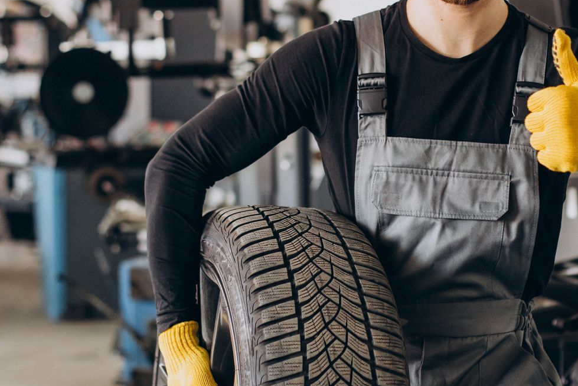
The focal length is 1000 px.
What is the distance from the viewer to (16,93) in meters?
10.2

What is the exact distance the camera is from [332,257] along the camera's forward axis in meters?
1.30

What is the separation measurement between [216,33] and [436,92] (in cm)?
453

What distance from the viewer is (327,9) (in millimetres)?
4659

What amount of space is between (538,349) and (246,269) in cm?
45

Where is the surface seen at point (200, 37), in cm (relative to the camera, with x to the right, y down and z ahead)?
(-52, -92, 594)

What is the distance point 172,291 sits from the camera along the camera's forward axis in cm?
147

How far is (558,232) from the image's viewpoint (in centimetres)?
140

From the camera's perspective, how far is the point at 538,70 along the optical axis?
1.32m

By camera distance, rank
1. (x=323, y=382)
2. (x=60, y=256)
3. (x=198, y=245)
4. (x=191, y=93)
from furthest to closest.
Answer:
1. (x=191, y=93)
2. (x=60, y=256)
3. (x=198, y=245)
4. (x=323, y=382)

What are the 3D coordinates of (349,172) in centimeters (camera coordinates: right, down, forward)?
(9, -3, 141)

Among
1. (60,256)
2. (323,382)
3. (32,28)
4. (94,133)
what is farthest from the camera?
(32,28)

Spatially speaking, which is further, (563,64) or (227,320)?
(227,320)

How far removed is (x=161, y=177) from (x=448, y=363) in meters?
0.47

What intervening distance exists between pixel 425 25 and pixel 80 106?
2.54 meters

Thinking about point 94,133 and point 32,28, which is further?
point 32,28

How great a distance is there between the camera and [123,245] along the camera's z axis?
3459mm

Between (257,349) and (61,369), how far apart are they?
2.93 m

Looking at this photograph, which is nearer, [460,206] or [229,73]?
[460,206]

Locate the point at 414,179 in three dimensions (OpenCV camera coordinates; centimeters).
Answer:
(17, -2, 134)

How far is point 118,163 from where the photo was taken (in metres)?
4.47

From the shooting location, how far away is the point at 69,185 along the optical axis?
4.55 m

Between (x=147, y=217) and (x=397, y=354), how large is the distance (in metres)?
0.43
